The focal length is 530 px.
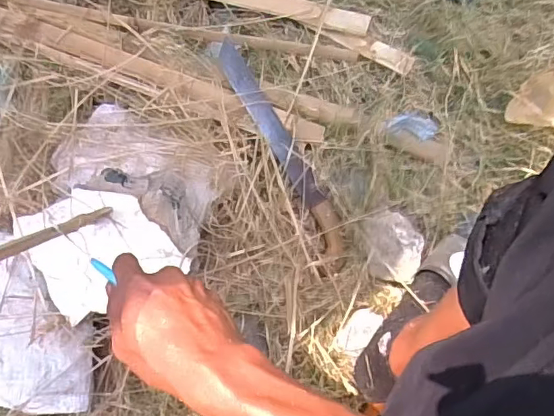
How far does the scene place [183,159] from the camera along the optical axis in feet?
1.987

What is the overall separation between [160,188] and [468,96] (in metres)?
0.413

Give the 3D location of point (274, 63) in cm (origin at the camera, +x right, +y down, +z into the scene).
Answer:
(-0.3, -19.8, 72.0)

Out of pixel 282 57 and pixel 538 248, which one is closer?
pixel 538 248

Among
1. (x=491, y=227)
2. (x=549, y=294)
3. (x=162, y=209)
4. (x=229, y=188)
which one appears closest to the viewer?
(x=549, y=294)

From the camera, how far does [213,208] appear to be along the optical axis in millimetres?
622

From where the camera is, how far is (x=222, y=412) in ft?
1.002

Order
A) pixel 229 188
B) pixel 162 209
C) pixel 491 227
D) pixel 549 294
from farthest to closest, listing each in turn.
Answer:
pixel 229 188
pixel 162 209
pixel 491 227
pixel 549 294

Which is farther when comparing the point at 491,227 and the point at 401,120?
the point at 401,120

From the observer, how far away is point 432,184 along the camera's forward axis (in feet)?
2.270

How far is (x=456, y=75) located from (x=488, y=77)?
2.06 inches

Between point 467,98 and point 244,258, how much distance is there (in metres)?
0.356

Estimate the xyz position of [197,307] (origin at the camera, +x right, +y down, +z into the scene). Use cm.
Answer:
(-5.4, 6.7, 35.6)

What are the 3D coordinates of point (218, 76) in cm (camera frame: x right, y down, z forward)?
(-7.3, -16.6, 66.4)

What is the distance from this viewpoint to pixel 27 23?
27.66 inches

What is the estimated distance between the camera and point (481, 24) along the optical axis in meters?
0.704

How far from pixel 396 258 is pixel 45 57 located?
506 millimetres

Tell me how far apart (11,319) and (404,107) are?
0.548m

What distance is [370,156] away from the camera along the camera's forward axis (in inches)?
26.22

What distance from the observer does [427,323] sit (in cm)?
49.2

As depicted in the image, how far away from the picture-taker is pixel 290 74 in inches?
28.30

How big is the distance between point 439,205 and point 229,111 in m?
0.294
